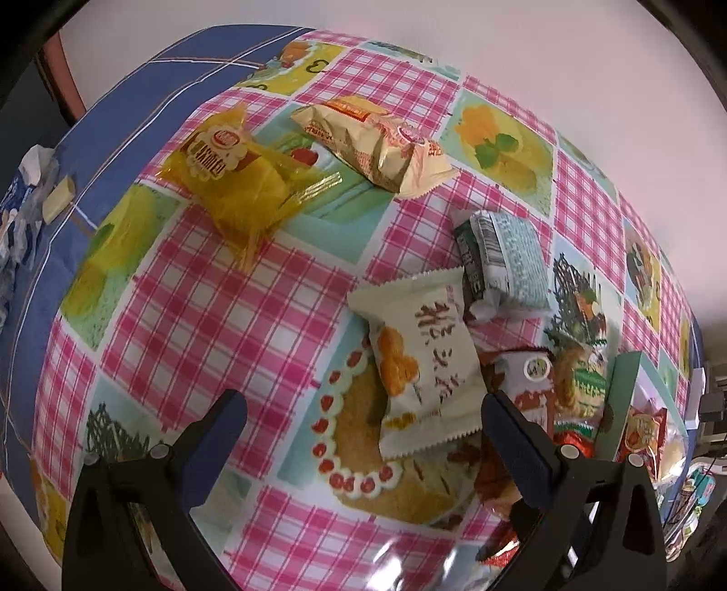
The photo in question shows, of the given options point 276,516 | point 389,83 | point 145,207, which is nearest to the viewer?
point 276,516

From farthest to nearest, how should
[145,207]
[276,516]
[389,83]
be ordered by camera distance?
[389,83] → [145,207] → [276,516]

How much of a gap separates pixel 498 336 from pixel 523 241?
0.062m

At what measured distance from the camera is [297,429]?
0.129 m

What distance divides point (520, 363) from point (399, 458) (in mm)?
82

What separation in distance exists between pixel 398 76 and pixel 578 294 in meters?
0.261

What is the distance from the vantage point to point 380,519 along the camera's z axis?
0.405ft

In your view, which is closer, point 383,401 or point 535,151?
point 383,401

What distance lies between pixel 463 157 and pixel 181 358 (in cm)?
24.2

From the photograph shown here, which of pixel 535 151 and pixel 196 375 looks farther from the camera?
pixel 535 151

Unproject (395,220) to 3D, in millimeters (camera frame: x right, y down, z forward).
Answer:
(21, -57, 166)

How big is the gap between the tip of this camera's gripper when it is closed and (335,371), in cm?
1.7

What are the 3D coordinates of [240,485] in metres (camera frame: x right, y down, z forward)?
(-0.065, 0.092, 0.116)

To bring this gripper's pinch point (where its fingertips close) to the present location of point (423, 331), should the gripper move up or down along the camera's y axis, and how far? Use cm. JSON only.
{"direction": "up", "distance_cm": 2.6}

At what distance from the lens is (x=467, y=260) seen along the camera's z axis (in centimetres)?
15.9

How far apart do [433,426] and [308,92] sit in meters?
0.269

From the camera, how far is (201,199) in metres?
0.113

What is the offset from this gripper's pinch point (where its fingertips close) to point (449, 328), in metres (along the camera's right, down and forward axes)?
(0.043, -0.027, 0.003)

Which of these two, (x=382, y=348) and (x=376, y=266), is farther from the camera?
(x=376, y=266)

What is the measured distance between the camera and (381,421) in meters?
0.137

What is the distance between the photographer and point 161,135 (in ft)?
0.513

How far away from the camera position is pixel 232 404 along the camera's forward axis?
0.092m

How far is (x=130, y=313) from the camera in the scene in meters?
0.125

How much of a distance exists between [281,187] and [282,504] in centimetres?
16.2

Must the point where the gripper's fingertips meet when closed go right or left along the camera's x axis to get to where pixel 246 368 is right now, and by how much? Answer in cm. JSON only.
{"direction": "left", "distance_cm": 5.9}

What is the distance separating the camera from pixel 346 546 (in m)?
0.116

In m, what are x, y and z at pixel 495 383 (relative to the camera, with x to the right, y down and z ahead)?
(0.071, 0.038, 0.133)
